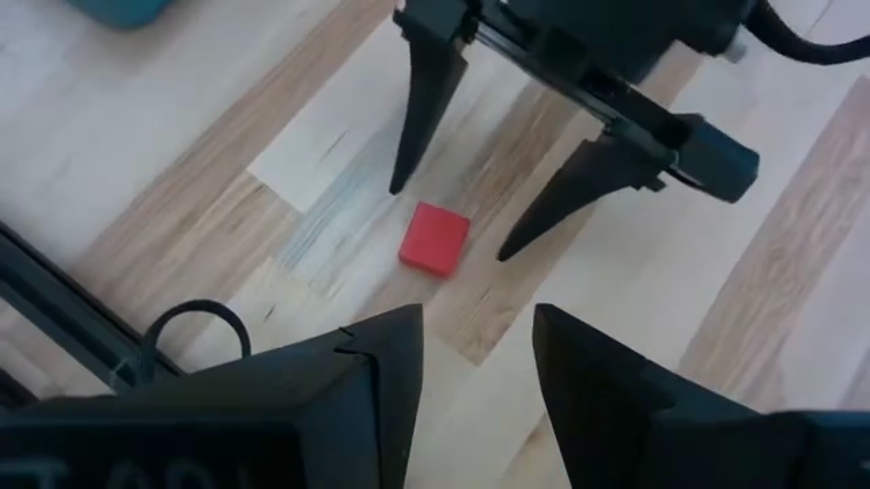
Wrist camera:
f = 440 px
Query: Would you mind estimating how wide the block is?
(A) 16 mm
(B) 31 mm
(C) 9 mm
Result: B
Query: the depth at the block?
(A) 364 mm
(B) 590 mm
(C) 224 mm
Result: C
